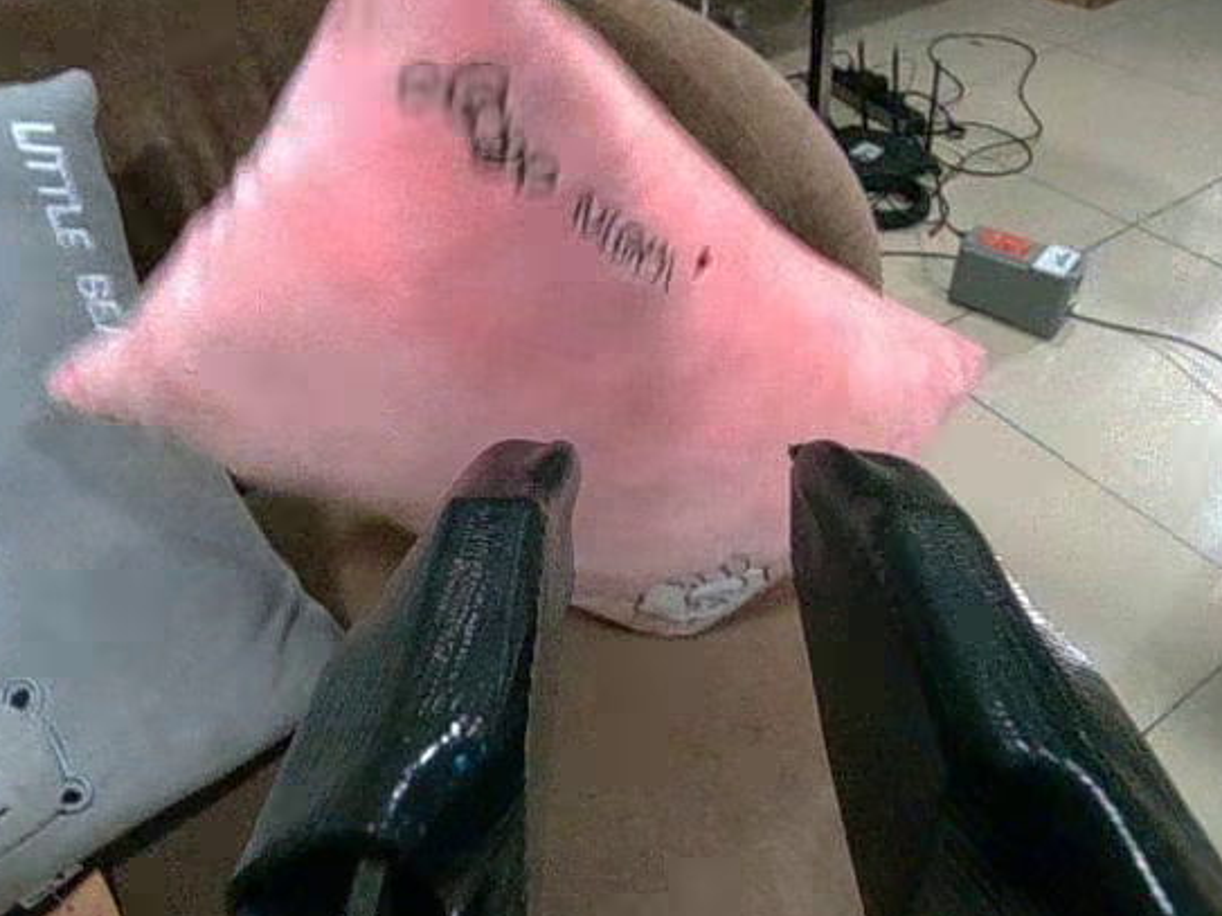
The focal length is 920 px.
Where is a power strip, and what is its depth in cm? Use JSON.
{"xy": [1020, 275], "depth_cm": 135.4}
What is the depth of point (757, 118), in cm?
62.6
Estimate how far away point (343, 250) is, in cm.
34.8
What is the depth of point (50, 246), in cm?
46.1
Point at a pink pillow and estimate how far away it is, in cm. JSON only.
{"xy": [505, 298], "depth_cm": 36.5}
